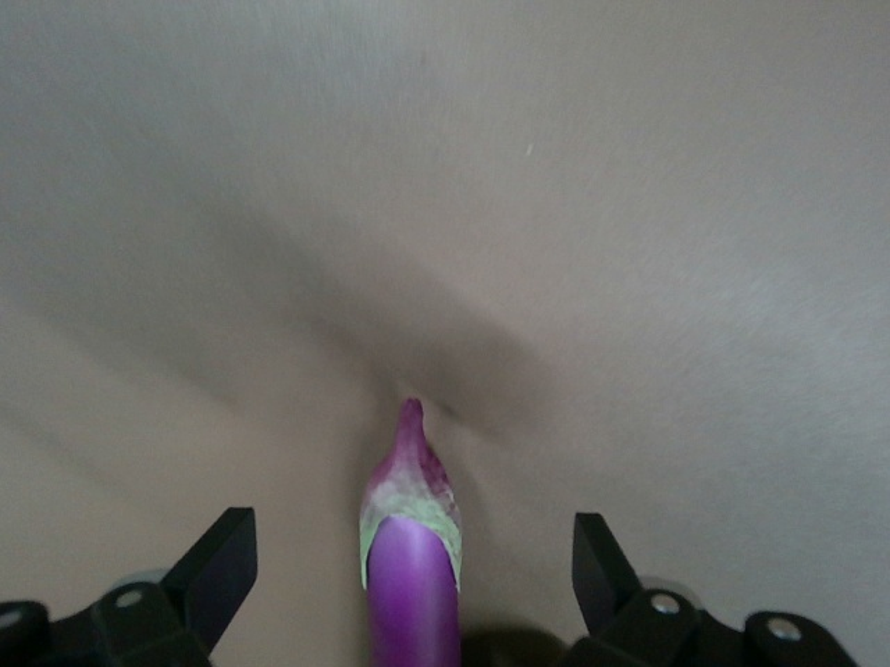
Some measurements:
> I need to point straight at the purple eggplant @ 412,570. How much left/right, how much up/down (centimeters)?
Left: 0.2 cm, down: 1.8 cm
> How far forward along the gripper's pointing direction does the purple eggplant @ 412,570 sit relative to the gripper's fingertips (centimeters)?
1.8 cm
